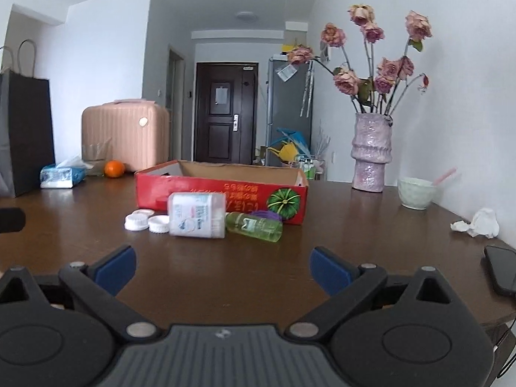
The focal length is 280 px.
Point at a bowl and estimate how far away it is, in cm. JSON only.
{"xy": [416, 192], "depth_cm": 55.6}
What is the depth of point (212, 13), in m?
3.651
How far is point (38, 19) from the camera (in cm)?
257.8
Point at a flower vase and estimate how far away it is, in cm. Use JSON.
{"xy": [371, 152], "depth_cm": 73.3}
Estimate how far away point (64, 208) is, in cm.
49.2
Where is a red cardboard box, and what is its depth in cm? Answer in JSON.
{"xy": [251, 189], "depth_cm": 47.3}
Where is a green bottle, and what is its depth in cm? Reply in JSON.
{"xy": [267, 229], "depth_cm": 38.9}
